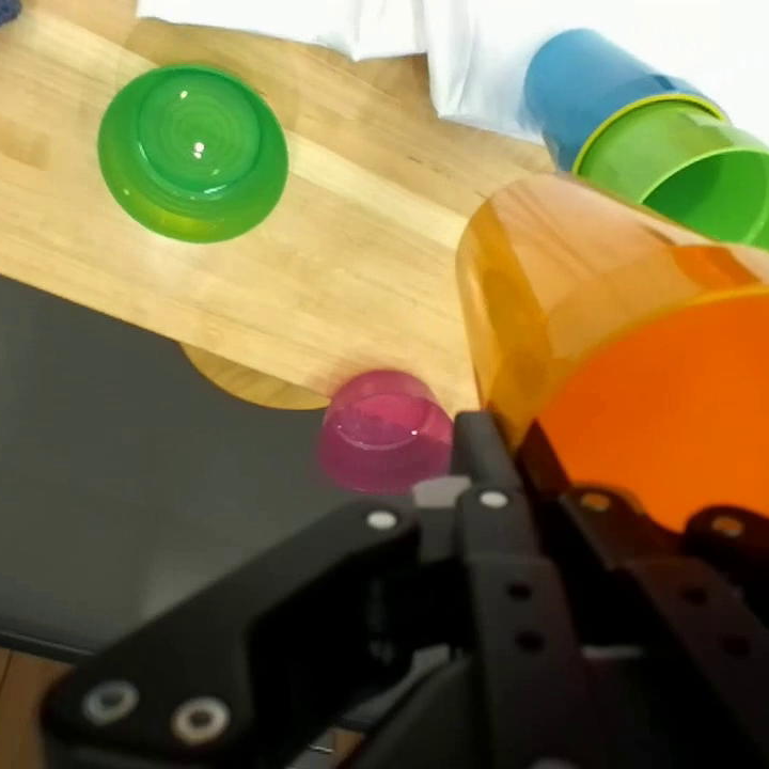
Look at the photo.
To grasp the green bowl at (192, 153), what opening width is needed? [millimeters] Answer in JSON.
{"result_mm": 118}
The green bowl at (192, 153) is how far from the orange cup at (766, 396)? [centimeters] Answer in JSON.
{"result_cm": 42.5}
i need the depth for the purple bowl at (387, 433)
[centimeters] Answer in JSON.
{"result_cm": 70.1}
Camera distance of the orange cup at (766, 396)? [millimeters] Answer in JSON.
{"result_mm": 208}
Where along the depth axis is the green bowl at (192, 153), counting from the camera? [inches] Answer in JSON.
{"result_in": 21.0}
